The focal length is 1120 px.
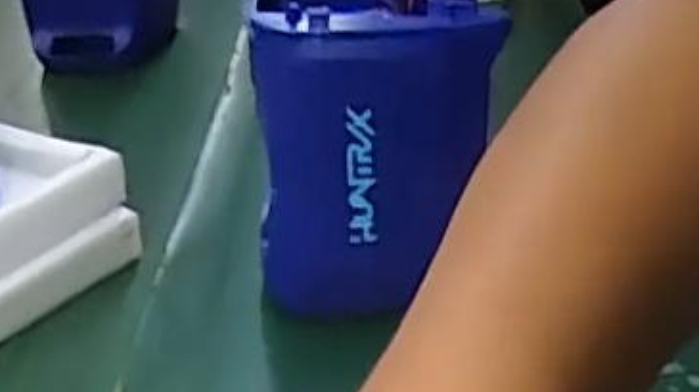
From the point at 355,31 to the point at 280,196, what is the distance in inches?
4.95

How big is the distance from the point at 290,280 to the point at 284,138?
0.358 ft

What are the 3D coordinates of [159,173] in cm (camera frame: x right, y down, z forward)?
(-18.0, -2.2, 105.3)

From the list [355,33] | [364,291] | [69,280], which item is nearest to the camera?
[355,33]

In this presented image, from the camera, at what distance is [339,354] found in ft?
2.46

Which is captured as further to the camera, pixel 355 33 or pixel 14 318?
pixel 14 318

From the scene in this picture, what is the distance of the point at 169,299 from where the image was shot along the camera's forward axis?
0.85 m

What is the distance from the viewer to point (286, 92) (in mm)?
728

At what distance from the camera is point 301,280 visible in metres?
0.79

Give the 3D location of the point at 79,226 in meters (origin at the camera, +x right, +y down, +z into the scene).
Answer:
(-0.220, 0.025, 0.899)

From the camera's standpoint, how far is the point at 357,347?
2.477 ft

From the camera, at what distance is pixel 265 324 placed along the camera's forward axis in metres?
0.80

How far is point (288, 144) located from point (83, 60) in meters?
0.69

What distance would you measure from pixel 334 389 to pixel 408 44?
22.7 centimetres

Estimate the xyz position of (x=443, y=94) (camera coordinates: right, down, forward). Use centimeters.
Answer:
(6.0, -6.6, 72.8)

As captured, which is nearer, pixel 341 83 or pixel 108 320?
pixel 341 83

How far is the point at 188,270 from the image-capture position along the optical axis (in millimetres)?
903

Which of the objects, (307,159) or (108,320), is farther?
(108,320)

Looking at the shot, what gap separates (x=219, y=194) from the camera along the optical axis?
1.00 m

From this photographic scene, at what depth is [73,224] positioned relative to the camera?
2.936 feet

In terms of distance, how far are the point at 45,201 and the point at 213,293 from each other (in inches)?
5.98

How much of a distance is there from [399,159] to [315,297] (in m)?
0.12

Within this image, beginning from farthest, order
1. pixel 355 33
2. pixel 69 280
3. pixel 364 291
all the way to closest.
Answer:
pixel 69 280 > pixel 364 291 > pixel 355 33
